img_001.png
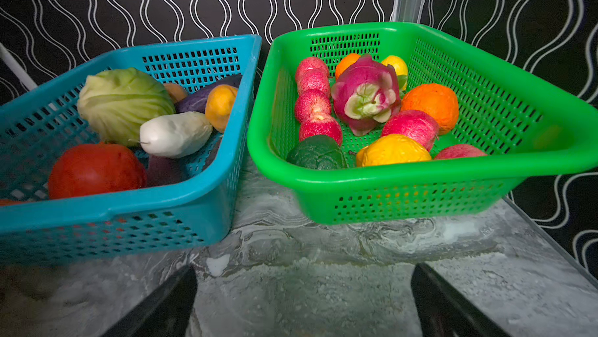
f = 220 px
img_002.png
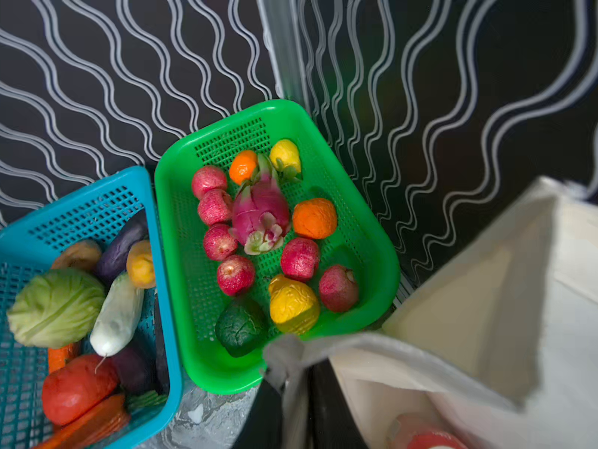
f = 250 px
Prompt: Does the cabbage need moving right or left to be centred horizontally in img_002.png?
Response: Right.

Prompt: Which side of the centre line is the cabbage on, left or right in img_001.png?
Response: Left.

